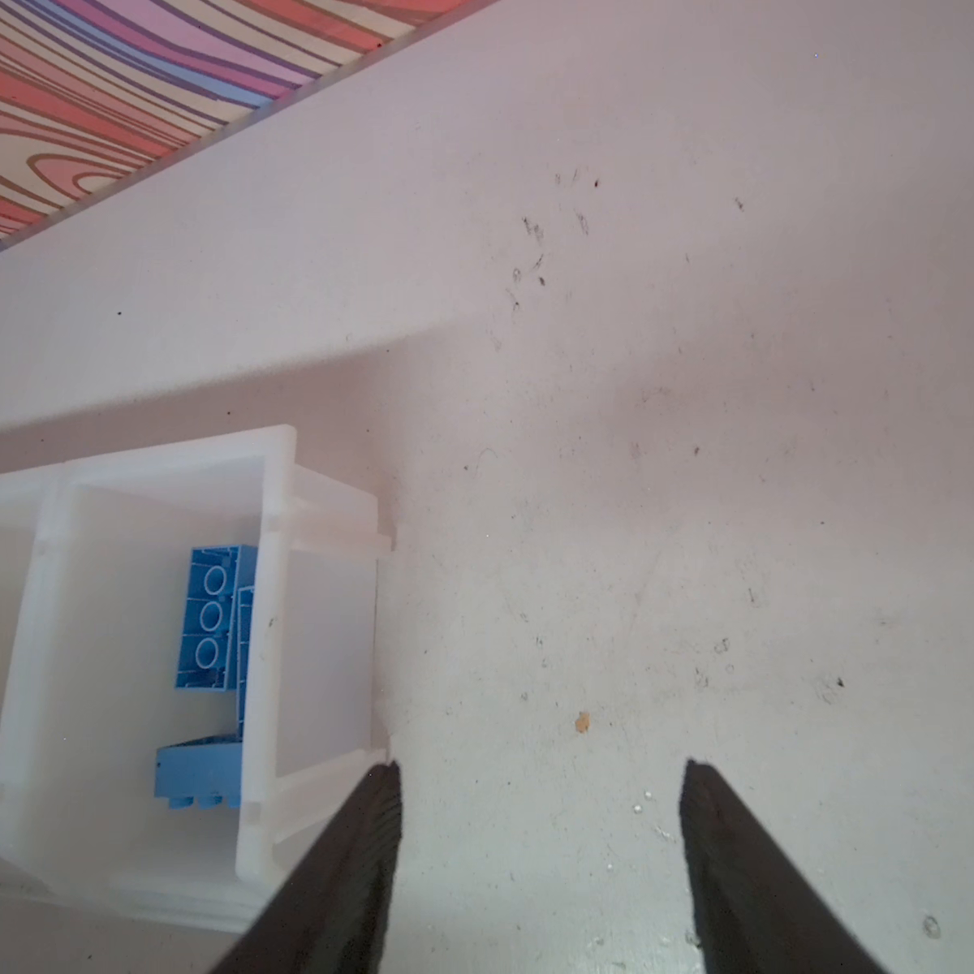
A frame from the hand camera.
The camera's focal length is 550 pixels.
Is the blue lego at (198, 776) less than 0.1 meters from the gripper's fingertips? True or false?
False
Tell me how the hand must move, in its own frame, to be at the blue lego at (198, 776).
Left: 0.141 meters, down: 0.123 meters, forward: 0.096 meters
